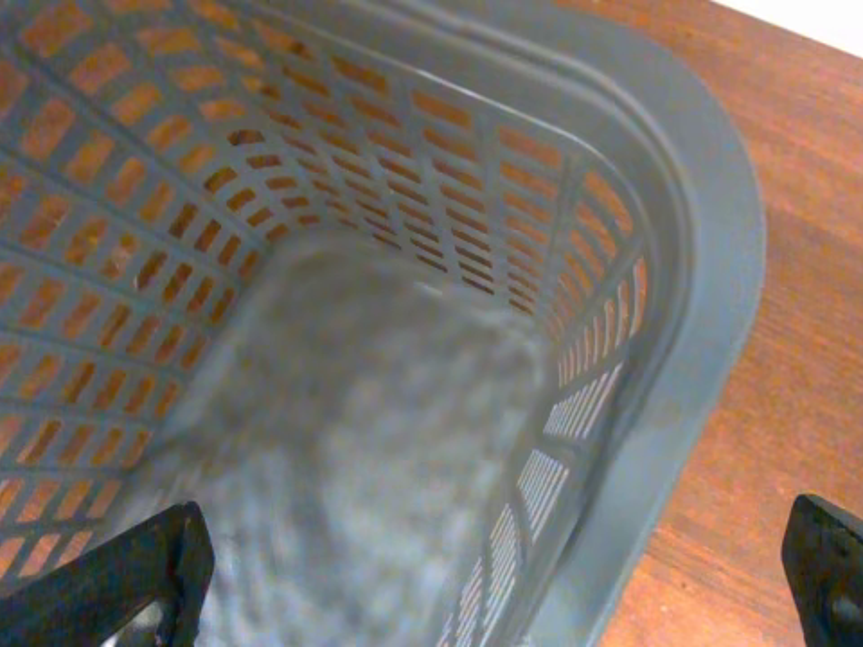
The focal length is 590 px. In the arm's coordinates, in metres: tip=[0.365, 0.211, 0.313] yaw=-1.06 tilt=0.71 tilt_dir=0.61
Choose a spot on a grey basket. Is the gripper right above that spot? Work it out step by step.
Grey basket: pixel (162, 132)
Going straight down, the gripper lands at: (540, 486)
Offset right in the picture ≈ -0.194 m
Offset up in the picture ≈ 0.183 m
Picture right, in the arm's axes = (cos(yaw), sin(yaw)) = (cos(-1.06), sin(-1.06)) = (0.489, -0.872)
Picture up, in the arm's axes = (-sin(yaw), cos(yaw)) = (0.872, 0.489)
Move = offset right × picture right + offset up × picture up = -0.194 × (0.489, -0.872) + 0.183 × (0.872, 0.489) = (0.065, 0.259) m
Target = tip + move = (0.365, 0.211) + (0.065, 0.259) = (0.430, 0.470) m
Distance to move = √(0.065² + 0.259²) = 0.267 m
Lined up (within 0.02 m)? 0.267 ≥ 0.02, so no
